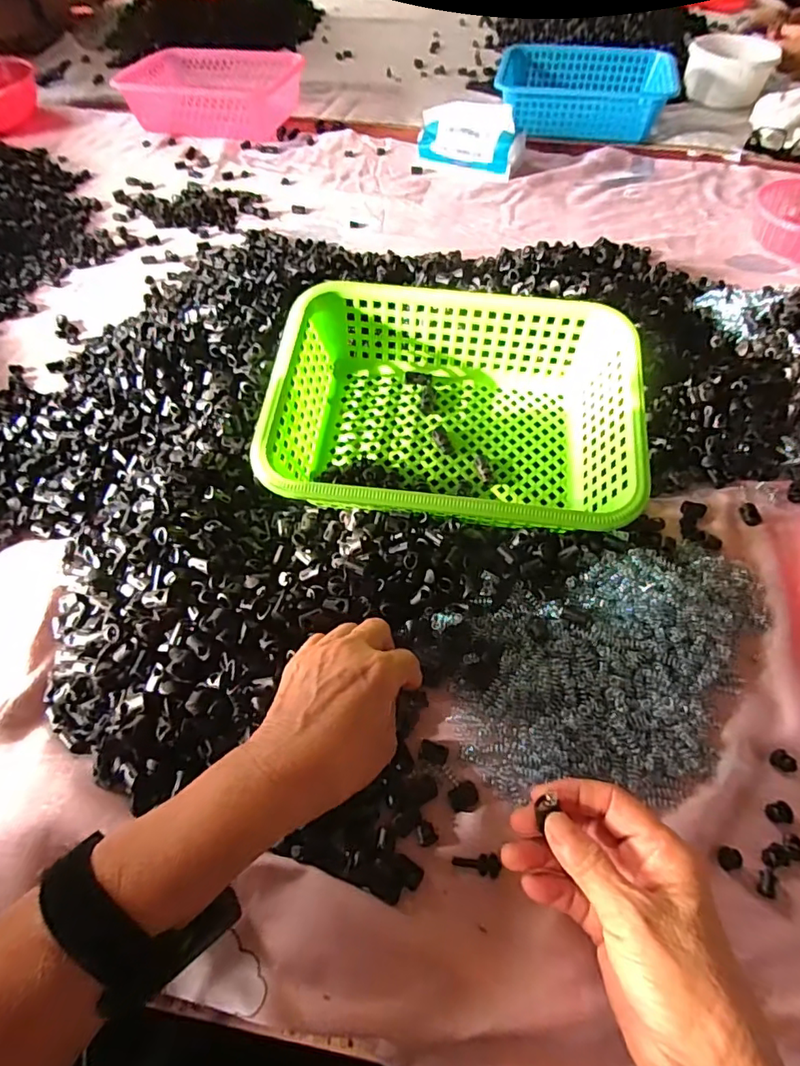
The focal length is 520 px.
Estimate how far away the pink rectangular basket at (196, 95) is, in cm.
97.8
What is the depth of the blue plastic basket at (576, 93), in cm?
94.3
